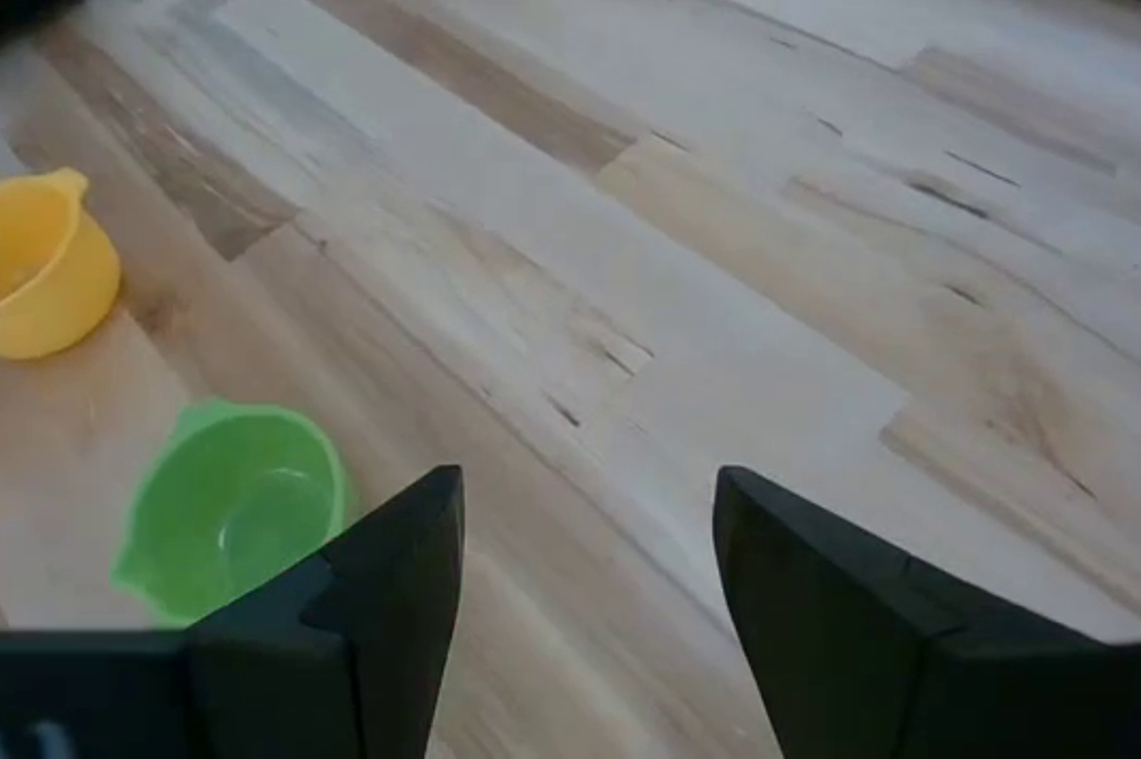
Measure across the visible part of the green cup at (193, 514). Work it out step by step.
Real span ≈ 6.7 cm
Edge pixels: (116, 562), (323, 435)
Apparent span = √((323 - 116)² + (562 - 435)²) = 243 px
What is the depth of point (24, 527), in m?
0.25
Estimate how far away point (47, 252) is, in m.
0.29
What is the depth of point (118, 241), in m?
0.32
